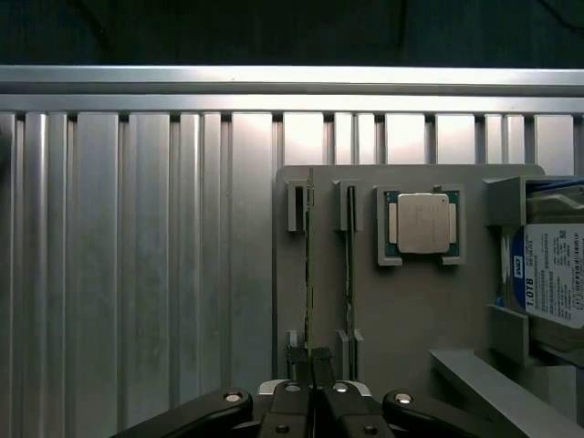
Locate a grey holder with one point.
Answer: x=401, y=311
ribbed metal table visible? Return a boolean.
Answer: True
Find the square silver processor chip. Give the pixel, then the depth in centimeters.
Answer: x=422, y=224, 26 centimetres
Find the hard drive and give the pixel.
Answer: x=552, y=275
